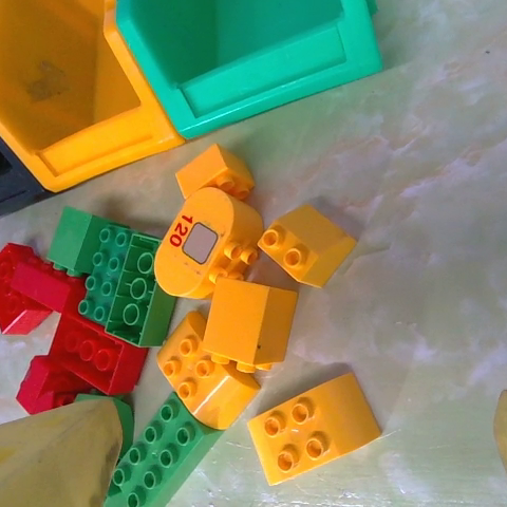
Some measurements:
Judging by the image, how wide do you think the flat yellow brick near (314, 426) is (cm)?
I'd estimate 3.1 centimetres.
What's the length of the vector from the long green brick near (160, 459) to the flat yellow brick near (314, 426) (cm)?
9.0 centimetres
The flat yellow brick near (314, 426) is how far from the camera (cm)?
18.7 centimetres or so.
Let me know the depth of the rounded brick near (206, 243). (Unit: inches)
Maybe 8.6 inches.
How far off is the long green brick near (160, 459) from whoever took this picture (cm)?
Around 21.5 centimetres.
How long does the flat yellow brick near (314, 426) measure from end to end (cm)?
Probably 5.9 centimetres.
